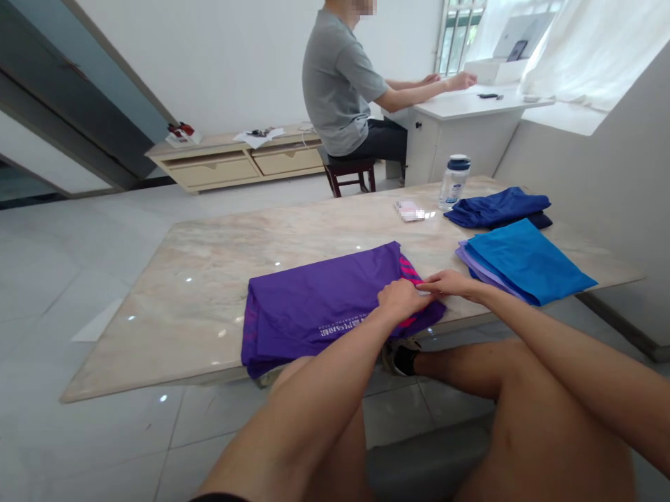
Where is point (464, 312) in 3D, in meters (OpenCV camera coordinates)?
(0.292, 0.186, 0.447)

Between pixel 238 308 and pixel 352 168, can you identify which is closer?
pixel 238 308

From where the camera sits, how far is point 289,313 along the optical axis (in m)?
0.542

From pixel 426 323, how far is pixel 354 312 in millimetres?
165

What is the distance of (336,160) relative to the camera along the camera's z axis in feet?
4.065

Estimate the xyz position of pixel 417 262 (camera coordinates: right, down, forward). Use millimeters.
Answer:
(230, 43, 576)

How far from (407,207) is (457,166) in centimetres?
23.1

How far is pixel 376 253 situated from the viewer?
61.3cm

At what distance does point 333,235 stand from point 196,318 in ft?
1.501

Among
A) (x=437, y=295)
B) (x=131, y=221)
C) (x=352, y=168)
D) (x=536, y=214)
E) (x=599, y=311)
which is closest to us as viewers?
(x=437, y=295)

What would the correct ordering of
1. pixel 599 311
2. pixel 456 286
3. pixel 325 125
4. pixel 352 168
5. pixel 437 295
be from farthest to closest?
1. pixel 352 168
2. pixel 325 125
3. pixel 599 311
4. pixel 437 295
5. pixel 456 286

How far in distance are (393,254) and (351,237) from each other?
0.181 metres

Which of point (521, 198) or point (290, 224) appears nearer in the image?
point (521, 198)

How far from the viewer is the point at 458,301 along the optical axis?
45.9cm

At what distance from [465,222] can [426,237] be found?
0.138 metres

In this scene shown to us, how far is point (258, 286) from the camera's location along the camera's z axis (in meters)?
0.620

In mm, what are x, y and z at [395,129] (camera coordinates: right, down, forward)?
(337, -890, 1166)

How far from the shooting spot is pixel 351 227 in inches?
29.62

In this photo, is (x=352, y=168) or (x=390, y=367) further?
(x=352, y=168)

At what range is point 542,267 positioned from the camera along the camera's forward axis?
15.94 inches

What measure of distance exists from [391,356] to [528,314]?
0.500m

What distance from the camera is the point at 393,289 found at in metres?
0.428

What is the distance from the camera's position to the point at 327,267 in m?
0.632
